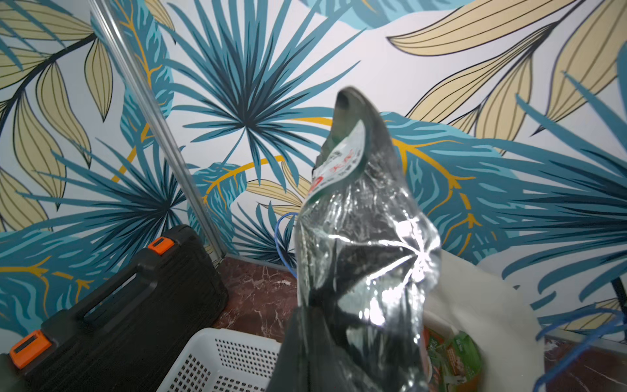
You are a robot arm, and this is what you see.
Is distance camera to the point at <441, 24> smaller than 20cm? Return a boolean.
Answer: false
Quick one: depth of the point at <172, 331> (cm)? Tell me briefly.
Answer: That's 52.0cm.
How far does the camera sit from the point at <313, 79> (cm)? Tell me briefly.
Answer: The point at <313, 79> sits about 44.6cm away.
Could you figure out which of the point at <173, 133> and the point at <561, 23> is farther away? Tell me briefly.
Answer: The point at <173, 133> sits farther back.
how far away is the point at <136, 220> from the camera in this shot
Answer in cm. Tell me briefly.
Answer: The point at <136, 220> sits about 62.8cm away.
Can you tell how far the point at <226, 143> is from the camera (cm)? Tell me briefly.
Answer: The camera is 61.6cm from the point at <226, 143>.
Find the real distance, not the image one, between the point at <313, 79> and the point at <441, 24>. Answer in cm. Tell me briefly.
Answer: That's roughly 22.5cm.
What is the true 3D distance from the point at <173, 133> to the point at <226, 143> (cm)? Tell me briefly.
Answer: About 19.7cm apart.
